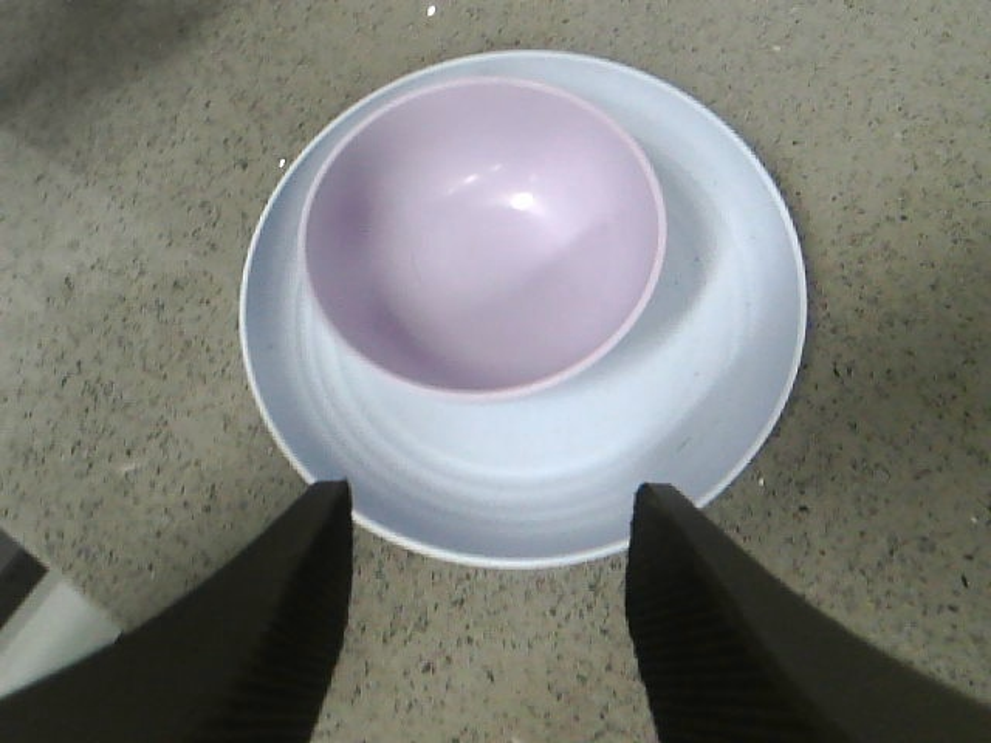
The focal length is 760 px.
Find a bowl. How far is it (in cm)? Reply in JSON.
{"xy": [483, 223], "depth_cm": 33.8}
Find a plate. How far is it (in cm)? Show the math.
Position in the image: (504, 483)
Opposite edges: (277, 443), (766, 172)
Apparent size = √((766 - 277)² + (443 - 172)²) = 559 px
Real size ≈ 22.4 cm
Depth = focal length · real size / apparent size = 760 · 22.4 / 559 = 30.5 cm
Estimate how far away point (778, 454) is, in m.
0.31
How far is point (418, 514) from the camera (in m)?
0.29
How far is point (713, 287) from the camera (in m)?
0.32
